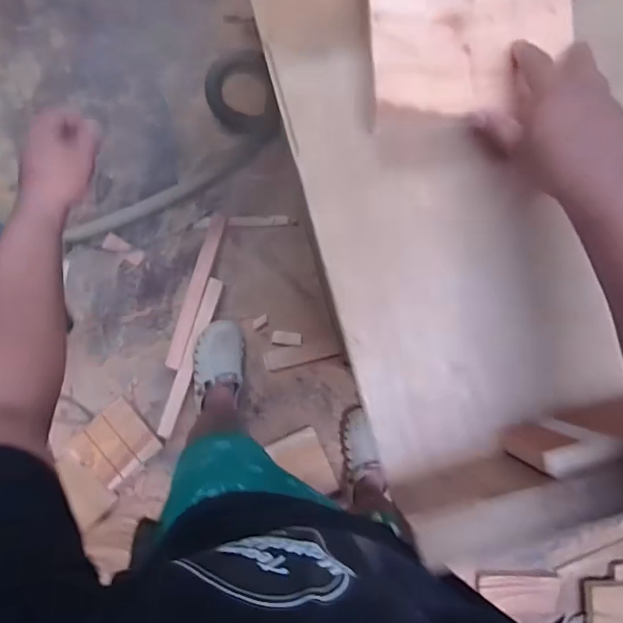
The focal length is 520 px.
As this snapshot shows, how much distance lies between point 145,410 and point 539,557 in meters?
1.110

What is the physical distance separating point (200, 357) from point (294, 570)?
1.092 metres

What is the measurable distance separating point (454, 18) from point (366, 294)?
0.257 m

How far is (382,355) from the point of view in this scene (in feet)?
1.643

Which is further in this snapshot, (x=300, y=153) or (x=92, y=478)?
(x=92, y=478)

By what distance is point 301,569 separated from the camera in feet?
0.845

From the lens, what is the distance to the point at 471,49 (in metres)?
0.483

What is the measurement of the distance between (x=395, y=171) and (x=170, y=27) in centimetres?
115.8

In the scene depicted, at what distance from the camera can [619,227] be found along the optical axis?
0.374 meters

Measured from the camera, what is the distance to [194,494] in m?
0.610

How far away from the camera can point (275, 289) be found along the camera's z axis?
1.393 metres

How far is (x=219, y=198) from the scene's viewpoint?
4.498ft

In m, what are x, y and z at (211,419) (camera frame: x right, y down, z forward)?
(-0.219, 0.237, 1.124)

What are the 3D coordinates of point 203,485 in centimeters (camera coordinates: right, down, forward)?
(-13.2, 21.4, 62.3)

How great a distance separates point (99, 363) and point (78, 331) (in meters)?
0.107

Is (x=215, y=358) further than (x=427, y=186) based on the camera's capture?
Yes

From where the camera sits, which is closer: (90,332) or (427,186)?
(427,186)

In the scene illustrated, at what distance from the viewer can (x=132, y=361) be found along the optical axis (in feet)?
4.493

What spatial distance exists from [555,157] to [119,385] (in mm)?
1210

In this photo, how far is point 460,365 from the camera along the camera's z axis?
1.647ft

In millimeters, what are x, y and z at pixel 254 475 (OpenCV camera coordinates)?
(-73, 207, 646)
